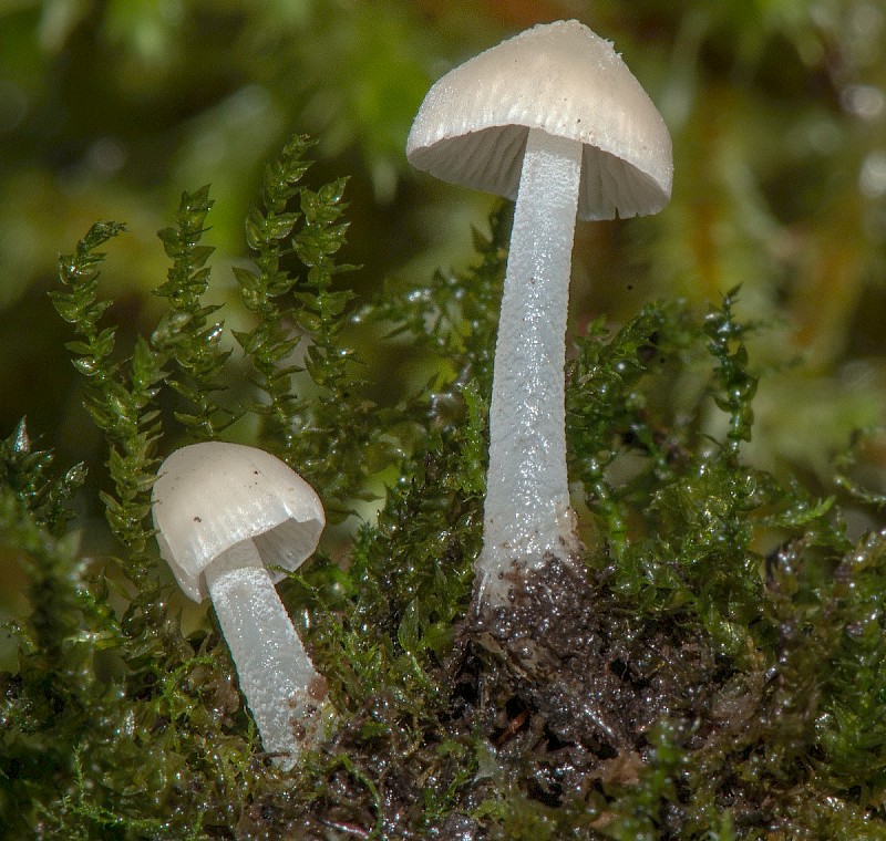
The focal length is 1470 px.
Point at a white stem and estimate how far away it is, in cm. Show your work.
Pixel: (533, 375)
Opposite edges: (503, 601), (549, 136)
Size in pixels = √((549 - 503)² + (601 - 136)²) = 467 px
Real size ≈ 2.6 cm
Depth = focal length · real size / size in pixels = 1470 · 2.6 / 467 = 8.2 cm
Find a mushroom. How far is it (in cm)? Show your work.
Pixel: (553, 175)
Opposite edges: (504, 600), (553, 24)
Size in pixels = √((553 - 504)² + (600 - 24)²) = 578 px
Real size ≈ 3.2 cm
Depth = focal length · real size / size in pixels = 1470 · 3.2 / 578 = 8.1 cm
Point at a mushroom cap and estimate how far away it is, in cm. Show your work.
Pixel: (550, 104)
Opposite edges: (424, 100), (670, 142)
Size in pixels = √((670 - 424)² + (142 - 100)²) = 250 px
Real size ≈ 1.3 cm
Depth = focal length · real size / size in pixels = 1470 · 1.3 / 250 = 7.6 cm
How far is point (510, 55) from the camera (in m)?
0.078
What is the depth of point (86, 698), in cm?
7.2
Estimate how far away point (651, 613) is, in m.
0.079
